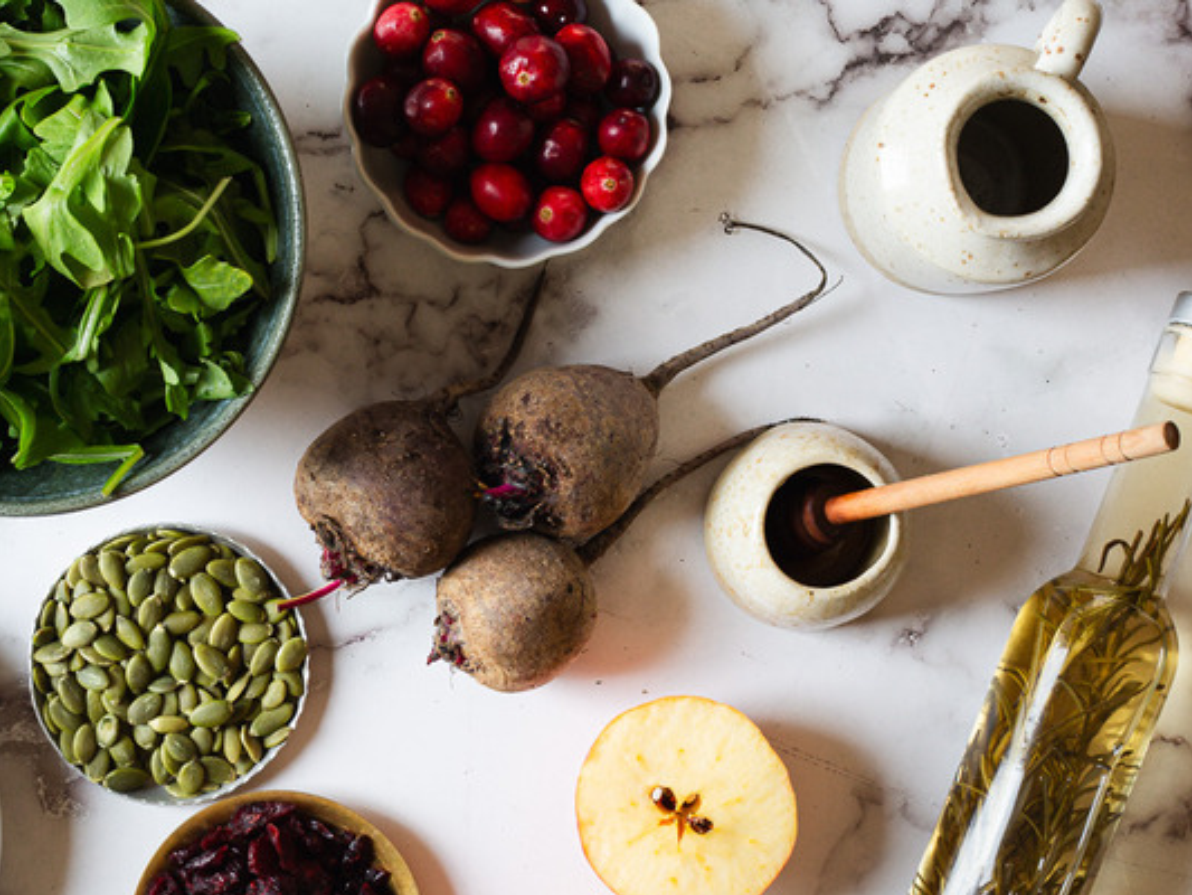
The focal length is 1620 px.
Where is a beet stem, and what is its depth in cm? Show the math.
Position in the image: (658, 488)
Opposite edges: (575, 553), (783, 424)
Apparent span = sqrt((783 - 575)^2 + (553 - 424)^2) = 245 px
True span ≈ 8.4 cm
Depth = focal length * true span / apparent span = 1620 * 8.4 / 245 = 55.5 cm
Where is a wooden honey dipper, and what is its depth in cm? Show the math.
Position in the image: (976, 482)
Opposite edges: (792, 522), (1177, 432)
Apparent span = sqrt((1177 - 792)^2 + (522 - 432)^2) = 395 px
True span ≈ 11.8 cm
Depth = focal length * true span / apparent span = 1620 * 11.8 / 395 = 48.4 cm
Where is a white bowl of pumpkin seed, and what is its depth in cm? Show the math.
Position in the image: (168, 665)
Opposite edges: (52, 587), (285, 741)
Apparent span = sqrt((285 - 52)^2 + (741 - 587)^2) = 279 px
True span ≈ 9.5 cm
Depth = focal length * true span / apparent span = 1620 * 9.5 / 279 = 55.2 cm
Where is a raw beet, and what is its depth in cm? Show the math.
Position in the image: (587, 432)
Opposite edges: (493, 504), (815, 258)
Apparent span = sqrt((815 - 493)^2 + (504 - 258)^2) = 405 px
True span ≈ 12.9 cm
Depth = focal length * true span / apparent span = 1620 * 12.9 / 405 = 51.6 cm
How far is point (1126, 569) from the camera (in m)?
0.53
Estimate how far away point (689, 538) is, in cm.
56.4
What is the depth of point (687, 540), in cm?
56.4
